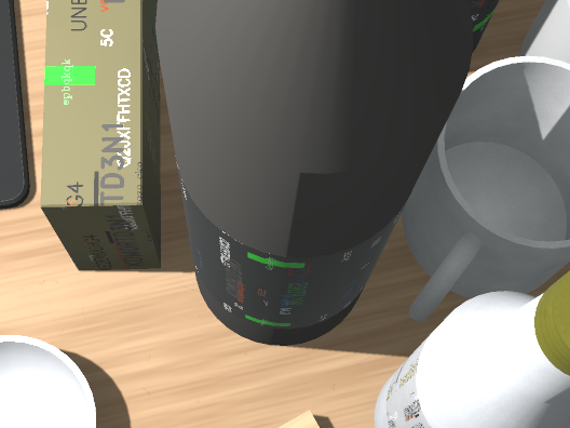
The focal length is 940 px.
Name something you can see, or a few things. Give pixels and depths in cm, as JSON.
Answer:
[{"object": "box", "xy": [103, 98], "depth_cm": 40.1}, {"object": "mug", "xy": [520, 177], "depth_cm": 49.9}, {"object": "bottle", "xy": [516, 371], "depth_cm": 27.7}]

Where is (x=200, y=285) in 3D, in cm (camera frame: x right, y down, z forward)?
(-4.1, 3.5, 45.6)

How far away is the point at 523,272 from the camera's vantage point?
16.87 inches

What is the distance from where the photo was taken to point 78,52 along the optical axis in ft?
1.336

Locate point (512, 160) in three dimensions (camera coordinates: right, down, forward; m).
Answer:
(0.122, -0.029, 0.502)

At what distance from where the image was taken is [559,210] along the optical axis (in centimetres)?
49.4

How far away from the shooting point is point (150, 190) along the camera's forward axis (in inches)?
16.86

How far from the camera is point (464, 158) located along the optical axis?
501 mm

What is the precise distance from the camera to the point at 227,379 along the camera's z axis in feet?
1.511

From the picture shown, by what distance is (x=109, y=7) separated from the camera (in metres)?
0.415

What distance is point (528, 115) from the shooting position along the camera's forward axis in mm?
468
